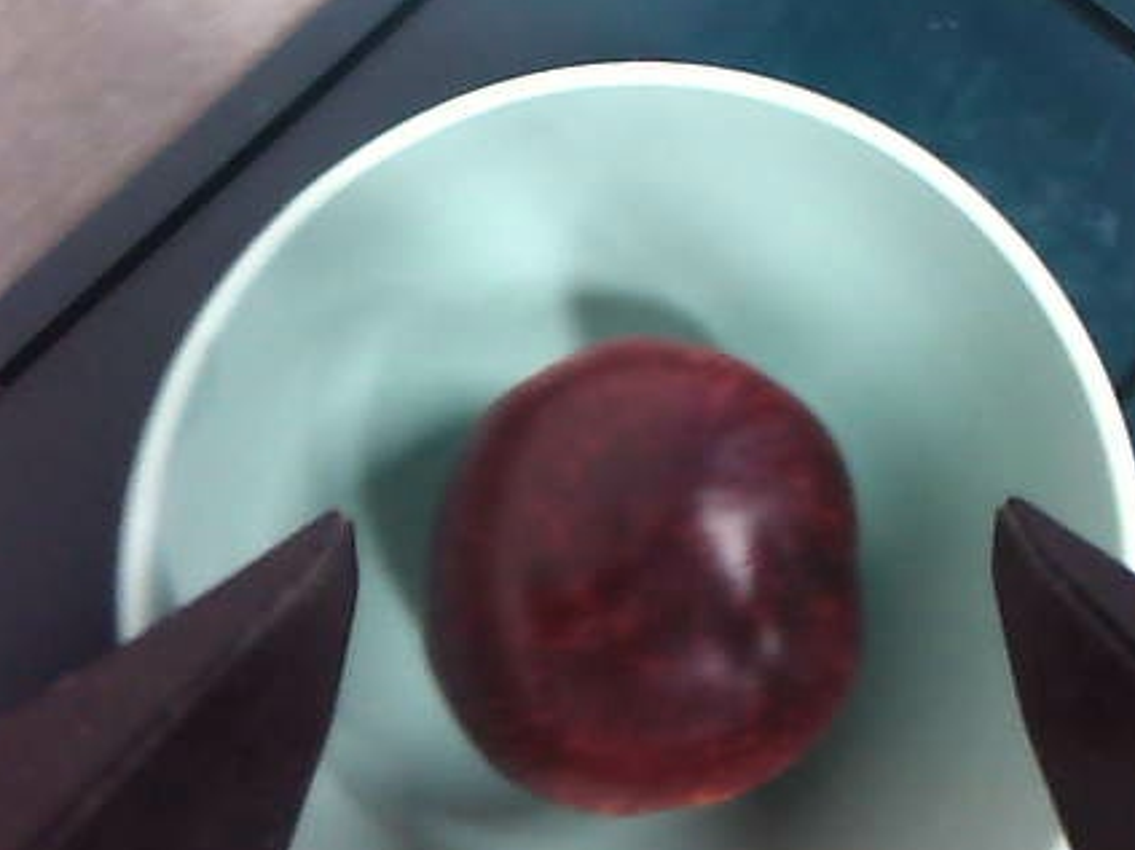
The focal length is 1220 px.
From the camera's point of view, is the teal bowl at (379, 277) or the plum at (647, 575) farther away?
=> teal bowl
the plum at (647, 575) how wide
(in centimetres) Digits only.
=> 5.8
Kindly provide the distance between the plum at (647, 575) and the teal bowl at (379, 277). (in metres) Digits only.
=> 0.059
